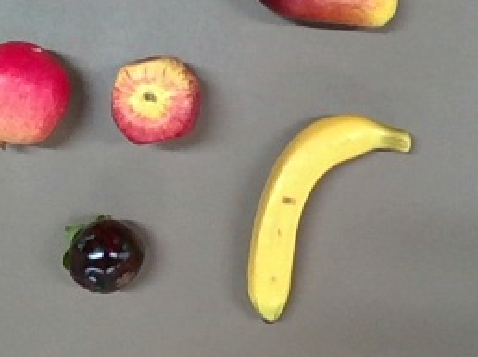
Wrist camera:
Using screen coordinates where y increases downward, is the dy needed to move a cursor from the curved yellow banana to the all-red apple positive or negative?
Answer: negative
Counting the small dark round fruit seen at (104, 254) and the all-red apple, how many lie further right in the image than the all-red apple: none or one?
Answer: one
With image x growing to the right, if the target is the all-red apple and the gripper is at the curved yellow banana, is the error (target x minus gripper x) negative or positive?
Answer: negative
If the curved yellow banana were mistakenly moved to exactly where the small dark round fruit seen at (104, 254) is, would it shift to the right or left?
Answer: left
